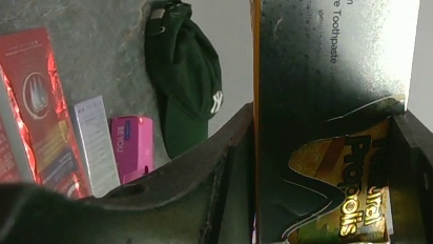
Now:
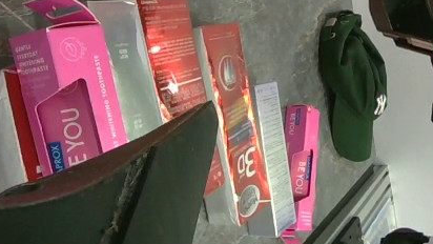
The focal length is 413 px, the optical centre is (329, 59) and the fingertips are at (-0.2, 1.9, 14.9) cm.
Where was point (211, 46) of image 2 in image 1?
[10, 64]
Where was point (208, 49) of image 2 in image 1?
[5, 68]
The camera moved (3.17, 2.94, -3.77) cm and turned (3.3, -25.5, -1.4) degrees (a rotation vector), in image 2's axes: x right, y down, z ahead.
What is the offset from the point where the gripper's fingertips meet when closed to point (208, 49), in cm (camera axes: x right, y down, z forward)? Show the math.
In image 1: (5, 68)
Lens distortion: small
Without the rotation = (5, 68) rotated by (-3.3, 25.5, 1.4) degrees = (236, 84)
Shift in y = 84 - 49 = 35 px
Pixels from centre = 84 - 59 = 25 px
Depth = (focal length * move down - pixels from centre * move ahead) / shift = (413 * 2.94 - 25 * (-3.77)) / 35 = (1214.22 - (-94.25)) / 35 = 1308.47 / 35 = 37.4 cm
Right of the camera = (x - centre x) * depth / focal length = (208 - 329) * 37.4 / 413 = -11.0 cm
Down from the camera = (y - centre y) * depth / focal length = (49 - 59) * 37.4 / 413 = -0.9 cm
From the fingertips = (right, down, depth) - fingertips = (-11.0, -0.9, 37.4) - (-0.2, 1.9, 14.9) = (-10.8, -2.8, 22.5) cm
Is that point where the fingertips would close? no
